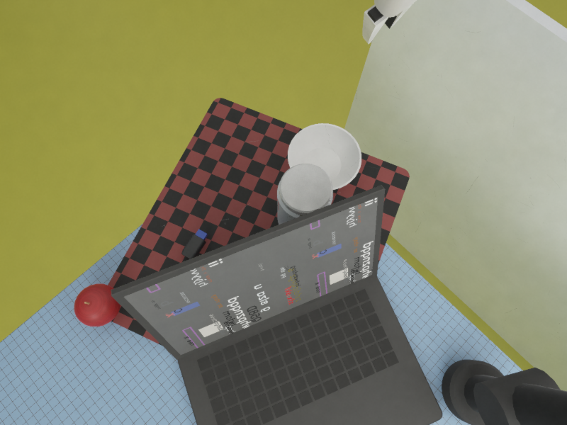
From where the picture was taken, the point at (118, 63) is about 163.9 centimetres away.
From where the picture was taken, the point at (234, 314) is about 51.2 centimetres away.
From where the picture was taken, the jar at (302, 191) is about 49.2 centimetres away.
